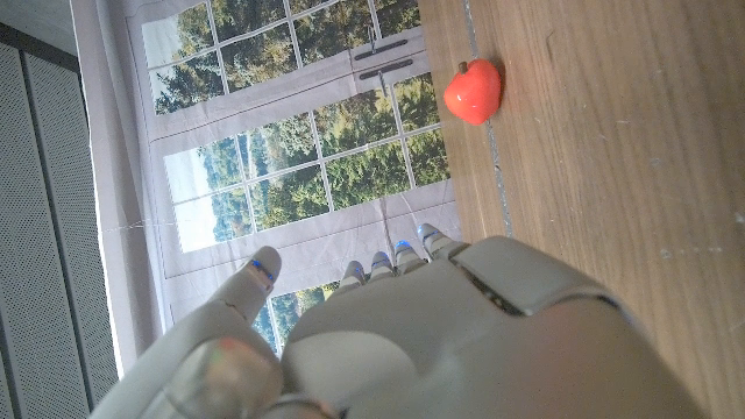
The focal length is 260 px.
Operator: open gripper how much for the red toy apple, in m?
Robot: 0.054
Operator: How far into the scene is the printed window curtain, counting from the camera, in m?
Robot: 0.648
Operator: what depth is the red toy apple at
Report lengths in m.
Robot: 0.276
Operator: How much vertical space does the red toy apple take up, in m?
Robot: 0.050
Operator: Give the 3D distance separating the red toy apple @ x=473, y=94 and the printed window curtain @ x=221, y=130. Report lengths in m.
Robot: 0.606
